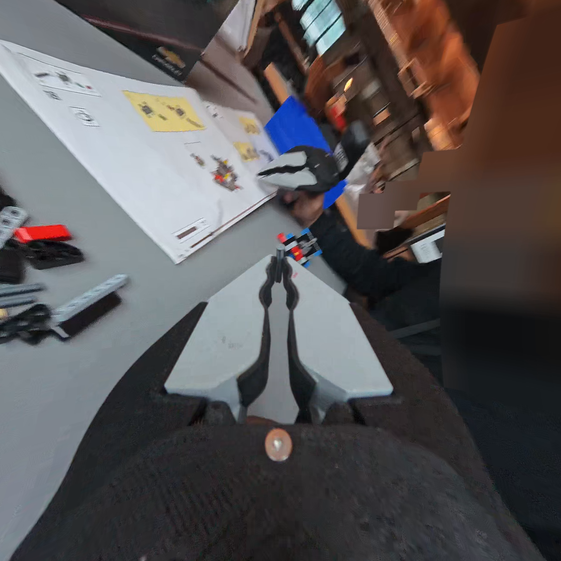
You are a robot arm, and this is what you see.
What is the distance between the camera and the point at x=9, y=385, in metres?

0.107 metres

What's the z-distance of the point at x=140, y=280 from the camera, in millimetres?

178 millimetres

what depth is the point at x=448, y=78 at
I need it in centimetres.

430.4 centimetres

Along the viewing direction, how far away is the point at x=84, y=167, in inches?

7.1 inches

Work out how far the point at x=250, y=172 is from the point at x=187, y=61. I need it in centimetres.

17.2 centimetres

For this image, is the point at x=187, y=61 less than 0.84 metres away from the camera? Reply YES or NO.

YES

